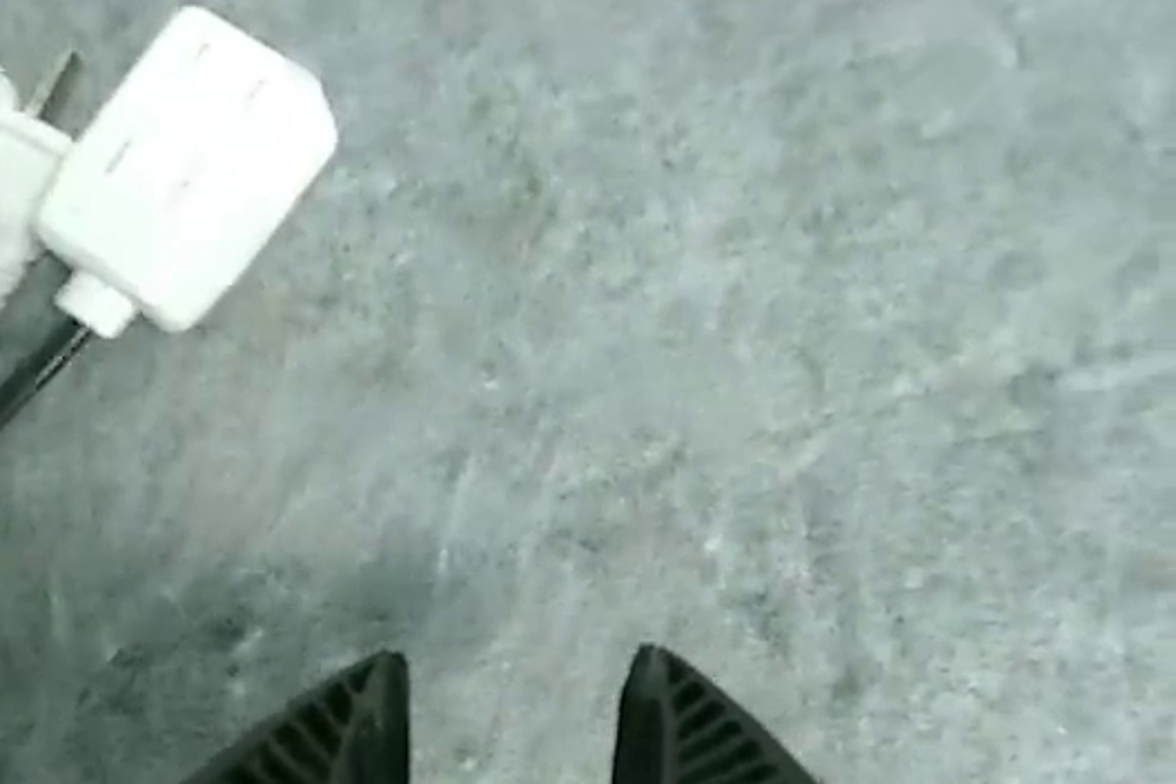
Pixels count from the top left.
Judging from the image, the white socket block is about 5 cm long.
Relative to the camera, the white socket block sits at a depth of 17 cm.
